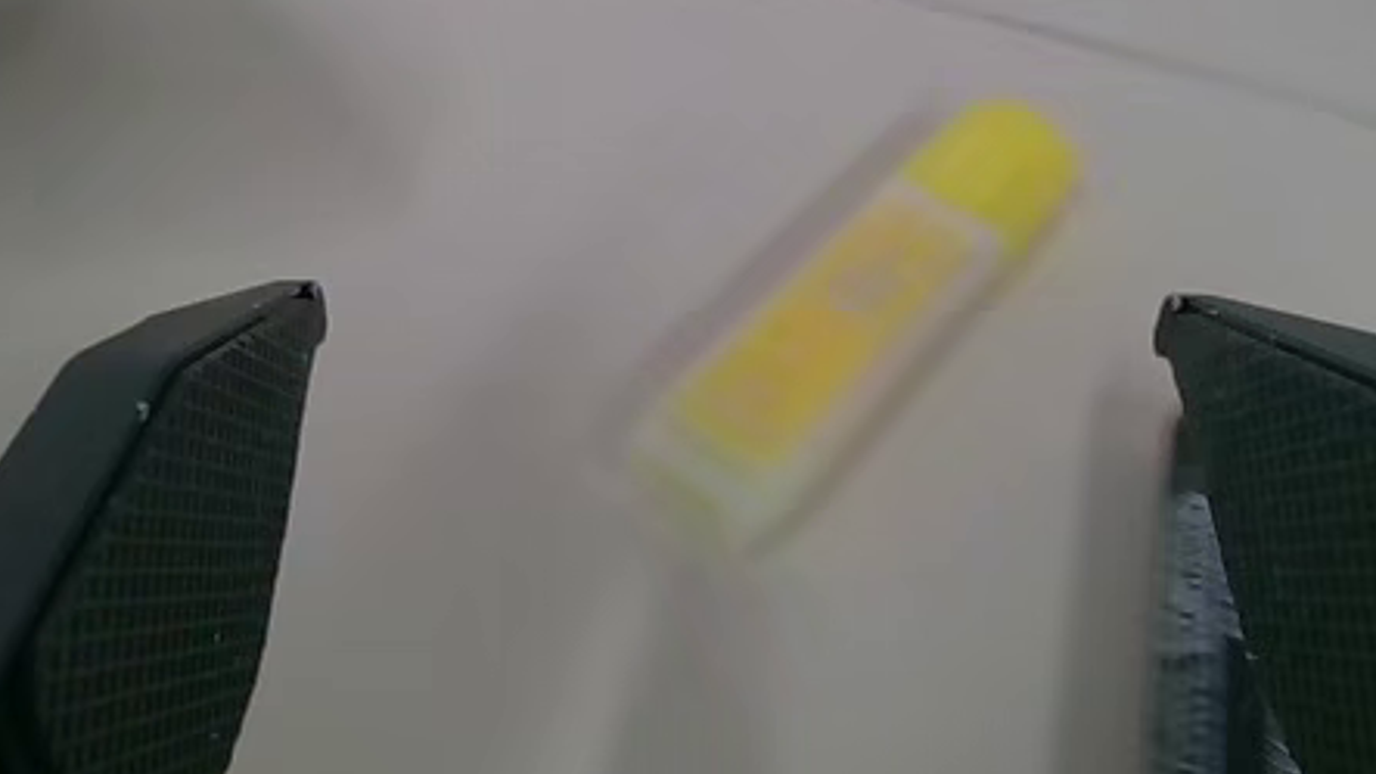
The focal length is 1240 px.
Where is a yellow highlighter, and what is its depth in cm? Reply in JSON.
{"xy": [759, 418], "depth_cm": 17.9}
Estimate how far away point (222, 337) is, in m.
0.082
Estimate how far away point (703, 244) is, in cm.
20.6
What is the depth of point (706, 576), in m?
0.161
